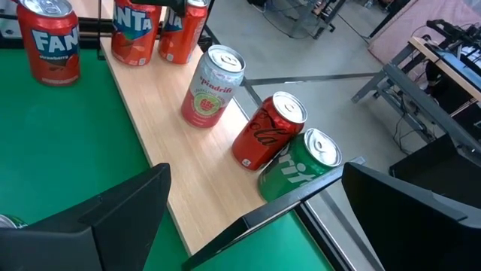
Trimming the image upward from its lower edge, which of the red cola can at 274,125 or the green Sprite can at 10,221 is the last to be trimmed off? The red cola can.
To tow the green Sprite can at 10,221 over to the red cola can at 274,125, which way should the robot drag it, right or left? Right.
Turning the camera which way, left or right, would fail to move the green Sprite can at 10,221 toward the centre of the frame? Right.
In pixel coordinates with the origin at the top-left and y increasing downward, which has the larger y value: the green Sprite can at 10,221 or the red cola can at 274,125? The green Sprite can.
Leaving out the nearer of the red cola can at 274,125 and the green Sprite can at 10,221 to the camera, is the red cola can at 274,125 the one left? Yes.
